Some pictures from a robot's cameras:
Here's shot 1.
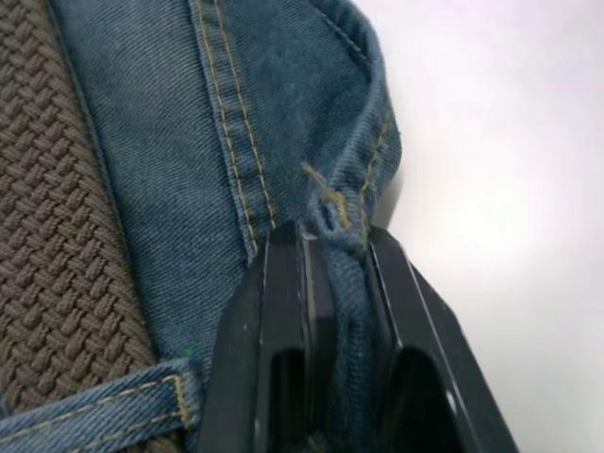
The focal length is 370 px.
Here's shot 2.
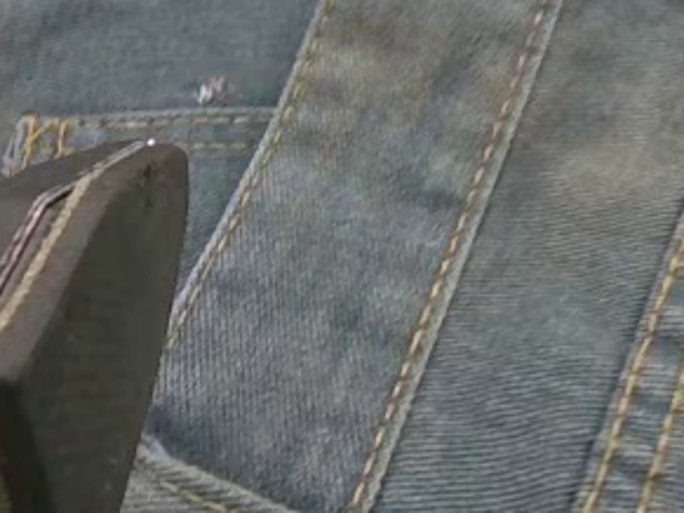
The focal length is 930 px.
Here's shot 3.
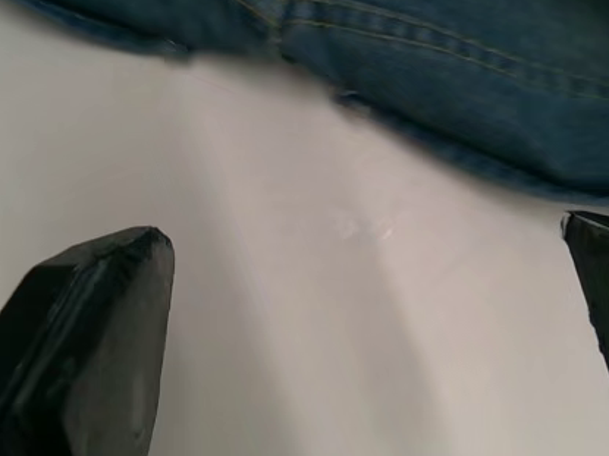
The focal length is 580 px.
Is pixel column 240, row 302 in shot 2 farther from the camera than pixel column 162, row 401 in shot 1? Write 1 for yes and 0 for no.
1
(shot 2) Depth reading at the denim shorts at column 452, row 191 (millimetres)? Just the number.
188
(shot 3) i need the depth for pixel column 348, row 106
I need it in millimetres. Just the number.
209
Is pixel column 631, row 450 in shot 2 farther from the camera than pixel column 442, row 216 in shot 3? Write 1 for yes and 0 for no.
0
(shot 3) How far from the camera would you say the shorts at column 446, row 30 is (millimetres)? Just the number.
172
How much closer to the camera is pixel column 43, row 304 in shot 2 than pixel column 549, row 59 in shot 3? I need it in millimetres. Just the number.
101
